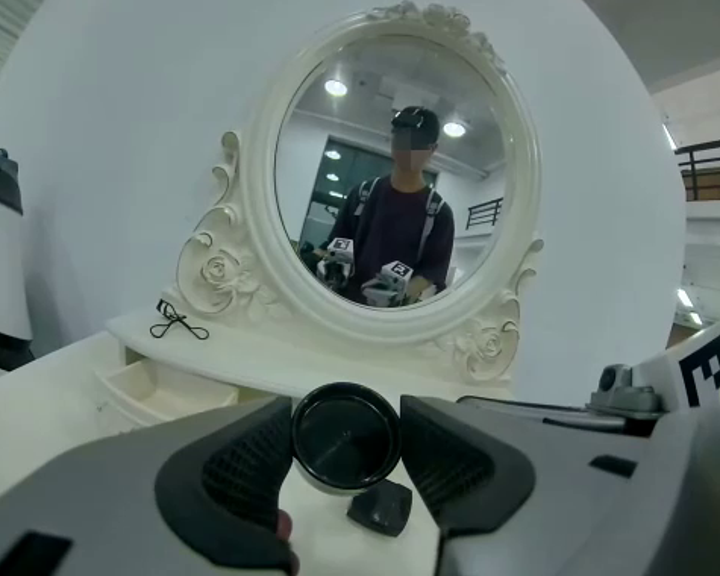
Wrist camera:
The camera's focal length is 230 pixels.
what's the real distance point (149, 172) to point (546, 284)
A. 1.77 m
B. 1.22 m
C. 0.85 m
C
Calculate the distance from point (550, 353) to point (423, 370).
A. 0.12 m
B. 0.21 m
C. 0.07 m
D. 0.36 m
D
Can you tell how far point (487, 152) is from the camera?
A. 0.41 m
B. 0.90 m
A
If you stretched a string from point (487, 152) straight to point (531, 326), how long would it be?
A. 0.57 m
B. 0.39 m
B
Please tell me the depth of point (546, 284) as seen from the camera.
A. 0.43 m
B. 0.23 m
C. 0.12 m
A
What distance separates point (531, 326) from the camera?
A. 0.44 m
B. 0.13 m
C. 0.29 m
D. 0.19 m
A
